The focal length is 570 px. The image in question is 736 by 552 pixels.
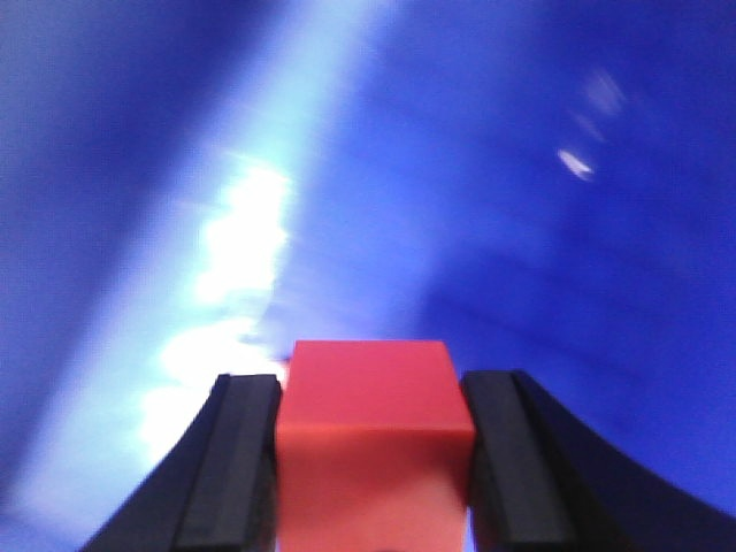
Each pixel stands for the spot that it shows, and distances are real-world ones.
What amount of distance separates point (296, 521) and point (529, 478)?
0.041m

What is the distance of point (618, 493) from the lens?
0.072m

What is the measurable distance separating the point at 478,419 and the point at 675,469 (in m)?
0.193

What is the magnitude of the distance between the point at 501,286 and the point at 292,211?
113 millimetres

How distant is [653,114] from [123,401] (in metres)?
0.305

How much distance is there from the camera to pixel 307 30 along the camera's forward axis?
30.7cm

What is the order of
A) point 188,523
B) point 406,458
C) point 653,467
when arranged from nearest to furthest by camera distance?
point 188,523 → point 406,458 → point 653,467

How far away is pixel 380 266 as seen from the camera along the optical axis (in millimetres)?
284

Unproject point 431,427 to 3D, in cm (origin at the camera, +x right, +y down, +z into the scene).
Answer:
(1.0, 2.8, 9.3)

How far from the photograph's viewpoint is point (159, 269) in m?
0.284

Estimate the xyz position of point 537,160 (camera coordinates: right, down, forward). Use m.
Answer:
(0.089, -0.051, 0.299)

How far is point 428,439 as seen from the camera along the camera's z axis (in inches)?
3.65

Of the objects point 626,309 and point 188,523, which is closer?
point 188,523

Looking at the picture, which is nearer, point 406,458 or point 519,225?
point 406,458

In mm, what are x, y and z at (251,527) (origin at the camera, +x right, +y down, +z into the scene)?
(-15, 35, 75)

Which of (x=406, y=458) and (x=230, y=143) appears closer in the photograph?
(x=406, y=458)

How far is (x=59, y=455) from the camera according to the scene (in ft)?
0.860

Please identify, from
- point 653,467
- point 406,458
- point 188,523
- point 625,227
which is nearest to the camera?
point 188,523

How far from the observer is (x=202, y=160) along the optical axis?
0.975 feet

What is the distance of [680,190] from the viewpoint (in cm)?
29.3

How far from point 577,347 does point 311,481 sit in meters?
0.214

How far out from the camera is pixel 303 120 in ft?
0.998

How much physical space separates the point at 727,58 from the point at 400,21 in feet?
0.597
